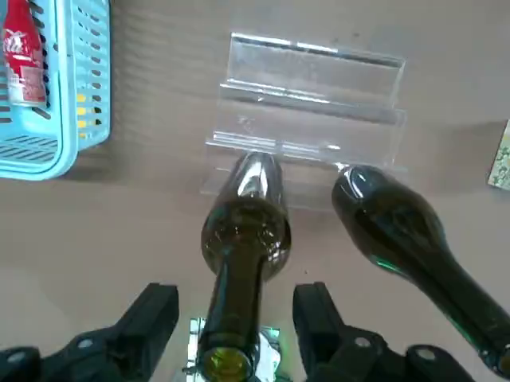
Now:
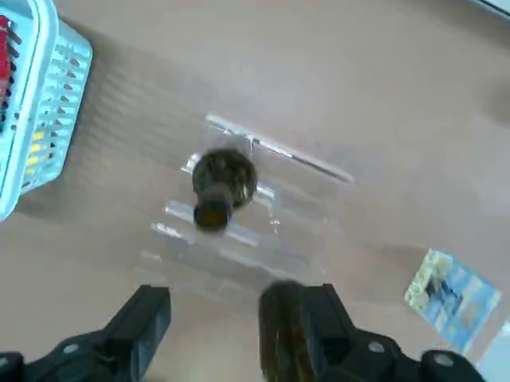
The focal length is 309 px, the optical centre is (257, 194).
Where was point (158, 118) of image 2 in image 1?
[187, 51]
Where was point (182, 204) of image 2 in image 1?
[228, 135]
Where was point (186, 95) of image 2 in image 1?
[207, 18]
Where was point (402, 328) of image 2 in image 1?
[494, 216]
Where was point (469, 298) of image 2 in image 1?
out of view
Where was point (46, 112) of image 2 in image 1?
[82, 60]
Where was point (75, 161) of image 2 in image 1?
[120, 119]
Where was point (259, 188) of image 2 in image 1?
[304, 97]
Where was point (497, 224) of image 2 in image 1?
out of view
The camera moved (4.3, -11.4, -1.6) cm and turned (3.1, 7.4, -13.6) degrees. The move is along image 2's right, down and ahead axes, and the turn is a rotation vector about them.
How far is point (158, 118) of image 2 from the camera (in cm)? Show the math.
Same point in image 1: (187, 51)
Lens distortion: small
Without the rotation = (187, 51) rotated by (-3.1, -7.4, 13.6) degrees = (181, 50)
Disparity in y = 50 - 118 = -68 px
Pixels from centre = 50 - 194 = -144 px
Depth = (focal length * move down - pixels from centre * move ahead) / disparity = (309 * (-11.4) - (-144) * (-1.6)) / (-68) = (-3522.6 - 230.4) / (-68) = -3753 / (-68) = 55.2 cm
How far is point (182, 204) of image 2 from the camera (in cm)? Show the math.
Same point in image 1: (228, 135)
Lens distortion: small
Without the rotation = (228, 135) rotated by (-3.1, -7.4, 13.6) degrees = (201, 141)
Disparity in y = 141 - 204 = -63 px
Pixels from centre = 141 - 194 = -53 px
Depth = (focal length * move down - pixels from centre * move ahead) / disparity = (309 * (-11.4) - (-53) * (-1.6)) / (-63) = (-3522.6 - 84.8) / (-63) = -3607.4 / (-63) = 57.3 cm
